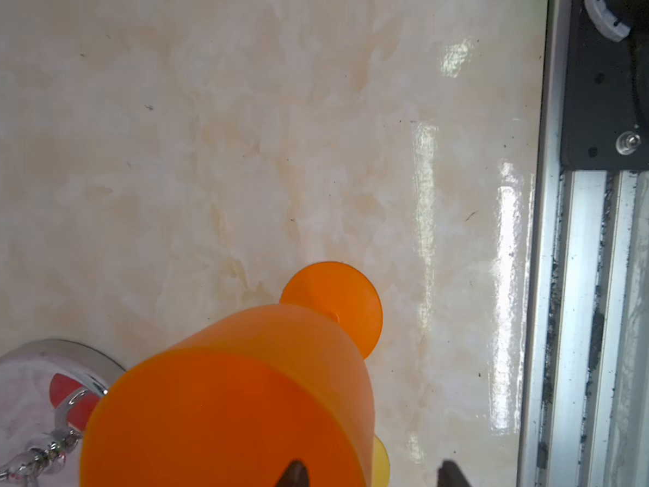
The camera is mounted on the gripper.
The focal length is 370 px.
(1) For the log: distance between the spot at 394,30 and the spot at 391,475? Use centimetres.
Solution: roughly 29.1 cm
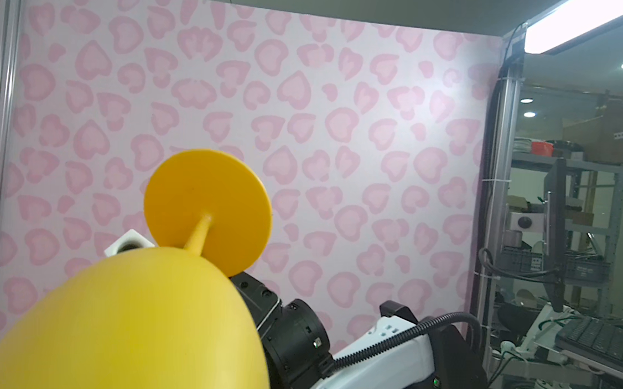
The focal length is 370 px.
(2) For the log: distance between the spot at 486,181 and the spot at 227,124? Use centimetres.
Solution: roughly 55.3 cm
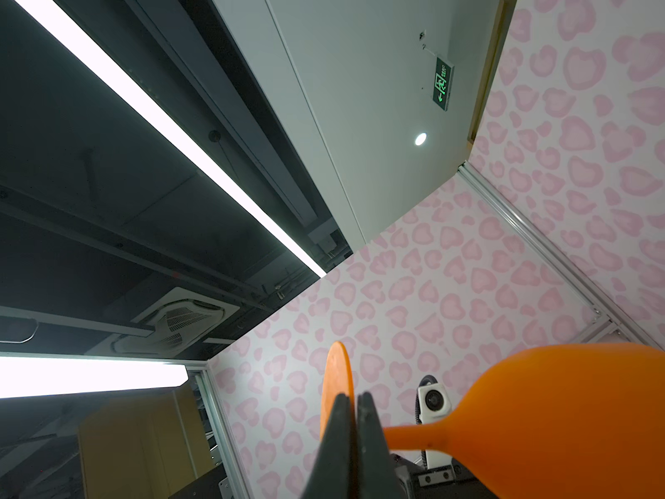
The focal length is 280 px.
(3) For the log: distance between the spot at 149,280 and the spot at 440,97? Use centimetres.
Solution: roughly 273.9 cm
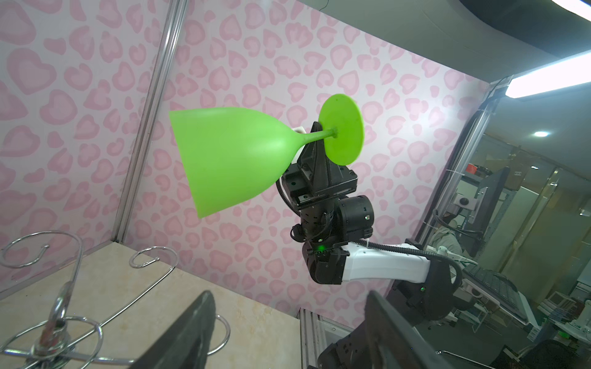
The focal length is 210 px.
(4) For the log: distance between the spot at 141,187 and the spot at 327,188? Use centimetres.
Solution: roughly 75.5 cm
